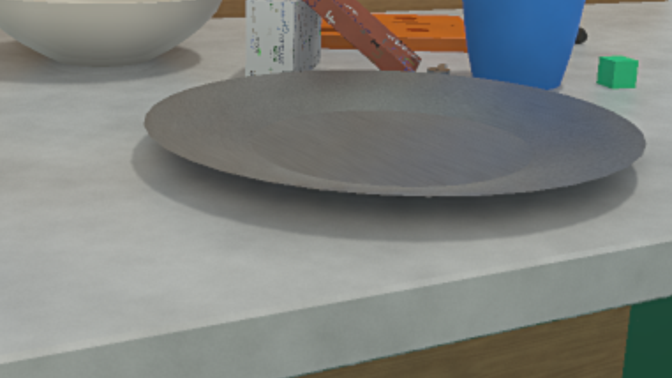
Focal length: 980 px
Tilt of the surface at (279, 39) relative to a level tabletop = 90 degrees
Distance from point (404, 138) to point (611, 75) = 24.1 centimeters
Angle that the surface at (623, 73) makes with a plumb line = 1 degree
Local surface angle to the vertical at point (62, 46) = 53 degrees
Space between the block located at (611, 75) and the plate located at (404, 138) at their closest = 11.8 centimeters
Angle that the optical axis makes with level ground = 18 degrees
